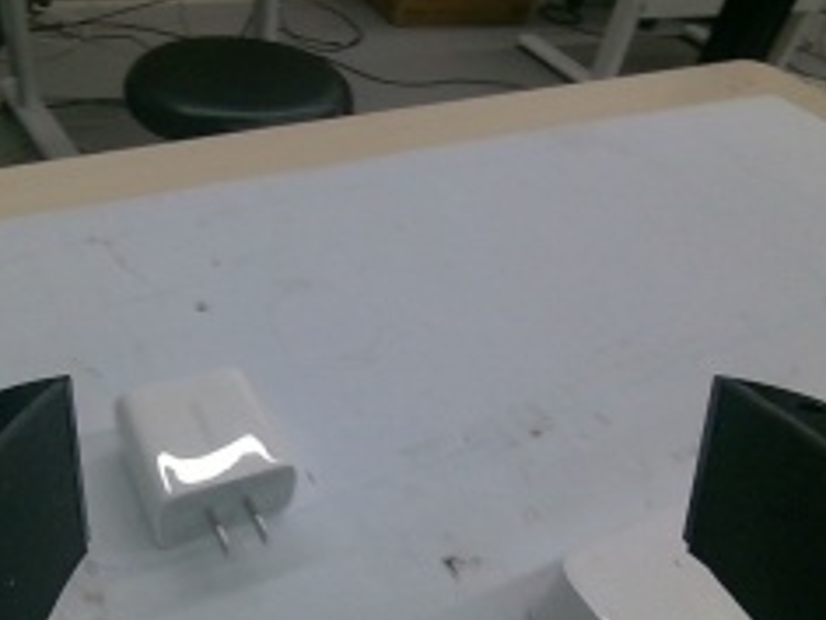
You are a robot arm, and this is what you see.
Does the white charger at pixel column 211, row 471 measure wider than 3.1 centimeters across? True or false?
True
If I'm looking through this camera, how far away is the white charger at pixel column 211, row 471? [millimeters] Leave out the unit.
236
